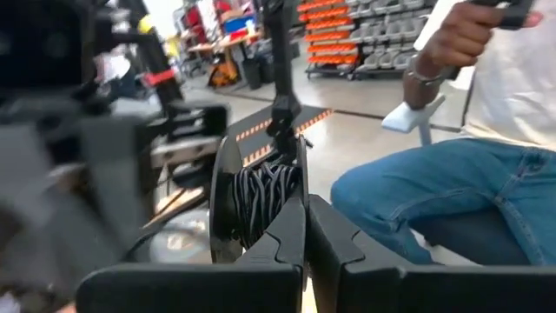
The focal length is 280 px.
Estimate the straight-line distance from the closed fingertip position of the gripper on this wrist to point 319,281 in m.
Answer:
0.032

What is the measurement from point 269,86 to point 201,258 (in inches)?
157.84

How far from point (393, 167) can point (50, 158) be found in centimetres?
70.7

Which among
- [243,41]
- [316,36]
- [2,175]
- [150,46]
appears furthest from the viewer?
[243,41]

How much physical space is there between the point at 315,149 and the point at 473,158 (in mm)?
1658

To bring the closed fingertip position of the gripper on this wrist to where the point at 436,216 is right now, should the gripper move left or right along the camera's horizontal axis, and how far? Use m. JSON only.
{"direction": "right", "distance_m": 0.407}

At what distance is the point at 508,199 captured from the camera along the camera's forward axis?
707 mm

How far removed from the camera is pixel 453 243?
778 mm

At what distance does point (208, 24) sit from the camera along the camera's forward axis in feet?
16.511

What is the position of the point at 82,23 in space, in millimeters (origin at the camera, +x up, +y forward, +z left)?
(61, 125, 89)

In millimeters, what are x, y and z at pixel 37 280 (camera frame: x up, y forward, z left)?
(-46, 106, 92)

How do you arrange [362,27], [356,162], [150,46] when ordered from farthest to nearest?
[362,27] → [356,162] → [150,46]

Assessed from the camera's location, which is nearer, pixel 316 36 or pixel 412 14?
pixel 412 14

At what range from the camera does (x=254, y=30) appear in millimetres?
4451

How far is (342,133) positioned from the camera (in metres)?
2.498

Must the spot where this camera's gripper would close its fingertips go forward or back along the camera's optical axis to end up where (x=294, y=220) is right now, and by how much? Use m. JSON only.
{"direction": "back", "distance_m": 0.029}

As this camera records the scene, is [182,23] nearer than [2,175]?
No

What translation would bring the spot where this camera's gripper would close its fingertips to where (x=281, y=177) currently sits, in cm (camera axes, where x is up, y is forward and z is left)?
(1.1, 1.4, 0.9)

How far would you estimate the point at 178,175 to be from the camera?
0.183 m

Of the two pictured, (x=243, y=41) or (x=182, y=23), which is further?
(x=182, y=23)

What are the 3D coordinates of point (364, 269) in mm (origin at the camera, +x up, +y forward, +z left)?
(-21, 54, -16)

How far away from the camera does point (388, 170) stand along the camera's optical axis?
70.5cm

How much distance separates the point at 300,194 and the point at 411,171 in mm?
666

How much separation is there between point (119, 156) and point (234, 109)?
145.36 inches

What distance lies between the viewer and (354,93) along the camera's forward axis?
3277 millimetres

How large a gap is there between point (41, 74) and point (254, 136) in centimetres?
269.0

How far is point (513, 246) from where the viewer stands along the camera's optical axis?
0.677 m
